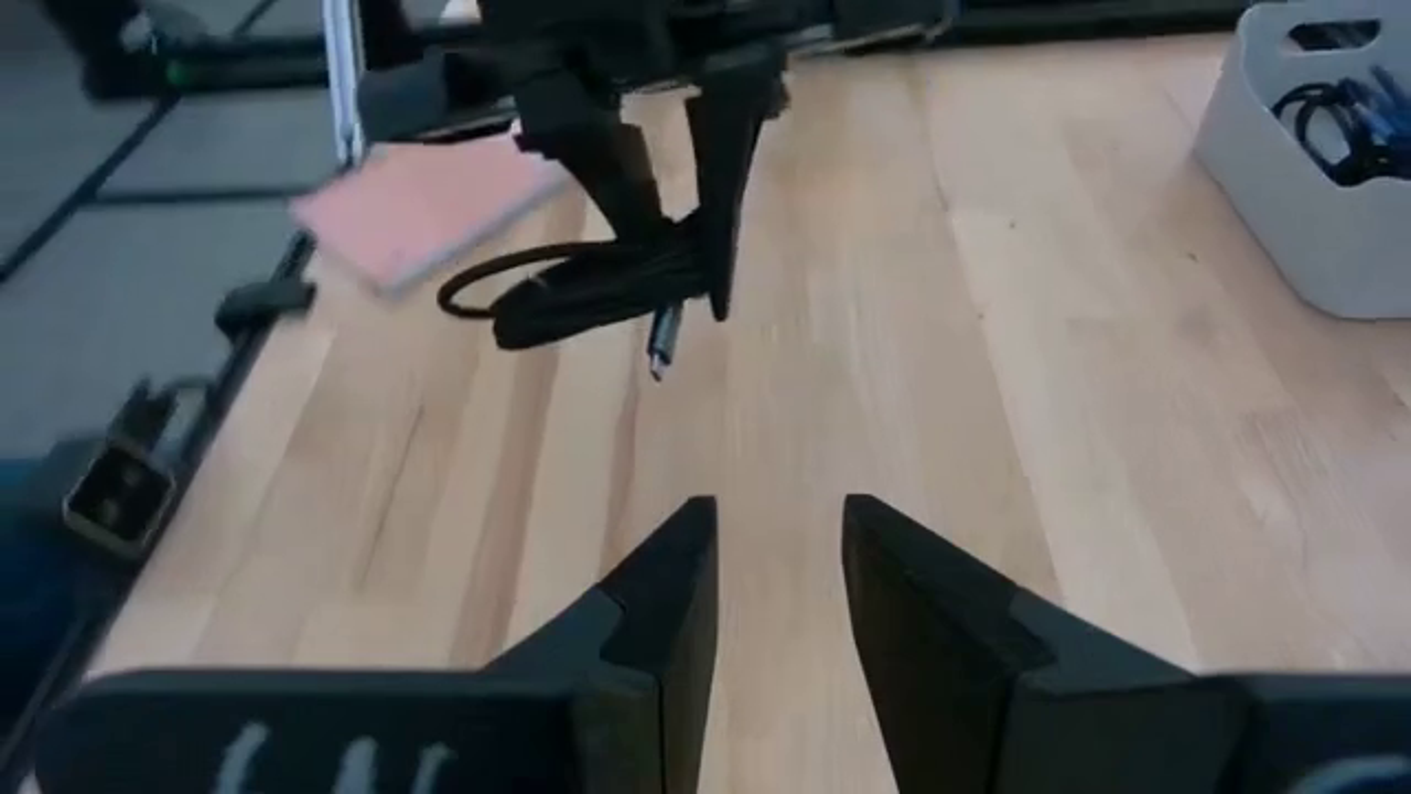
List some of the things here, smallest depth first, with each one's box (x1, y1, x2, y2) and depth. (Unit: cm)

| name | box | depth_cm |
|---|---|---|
| white plastic bin | [1197, 0, 1411, 320] | 34.6 |
| pink notebook | [291, 135, 567, 296] | 46.6 |

